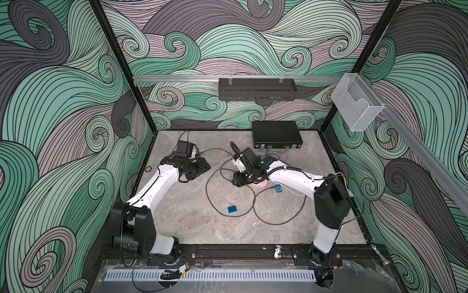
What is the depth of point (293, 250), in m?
0.762
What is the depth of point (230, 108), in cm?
113.8
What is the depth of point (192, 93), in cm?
106.4
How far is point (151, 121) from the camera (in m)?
1.204
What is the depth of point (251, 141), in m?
1.180
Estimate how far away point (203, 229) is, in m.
0.820
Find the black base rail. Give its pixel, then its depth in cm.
(295, 255), 74.0 cm
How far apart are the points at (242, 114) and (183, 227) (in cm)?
75.6
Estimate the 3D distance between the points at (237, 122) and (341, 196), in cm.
84.1
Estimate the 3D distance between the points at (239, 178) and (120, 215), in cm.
46.9
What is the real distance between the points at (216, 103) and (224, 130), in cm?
20.5
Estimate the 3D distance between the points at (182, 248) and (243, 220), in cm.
29.6
